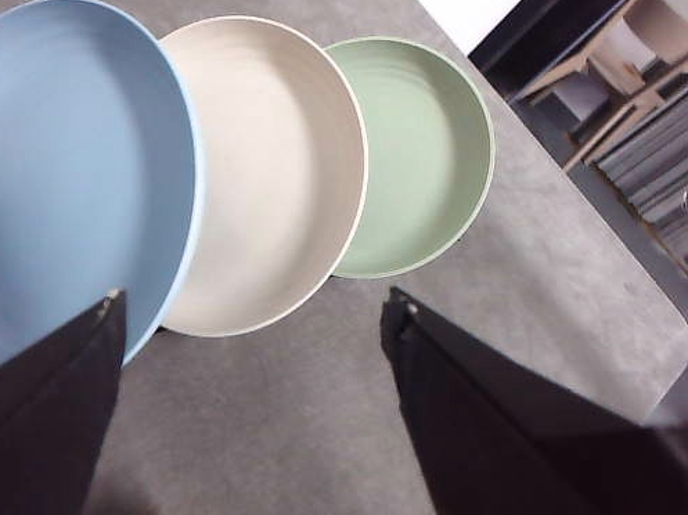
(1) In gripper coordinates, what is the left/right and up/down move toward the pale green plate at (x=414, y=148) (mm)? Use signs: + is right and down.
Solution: [+129, +82]
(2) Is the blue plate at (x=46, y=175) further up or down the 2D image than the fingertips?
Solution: up
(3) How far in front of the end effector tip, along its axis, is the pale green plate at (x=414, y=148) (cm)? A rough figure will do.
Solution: 38
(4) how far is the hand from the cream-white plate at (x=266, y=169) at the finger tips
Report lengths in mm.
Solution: 269
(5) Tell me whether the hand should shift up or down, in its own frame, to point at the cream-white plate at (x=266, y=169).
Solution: down
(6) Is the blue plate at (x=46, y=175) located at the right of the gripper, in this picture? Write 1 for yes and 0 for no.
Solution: 0
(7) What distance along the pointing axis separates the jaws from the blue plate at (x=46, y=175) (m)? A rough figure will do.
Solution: 0.21
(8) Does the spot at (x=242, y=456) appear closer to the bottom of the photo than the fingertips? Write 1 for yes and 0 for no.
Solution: 1
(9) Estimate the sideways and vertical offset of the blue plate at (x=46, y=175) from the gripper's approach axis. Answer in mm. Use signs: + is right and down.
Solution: [-115, +45]
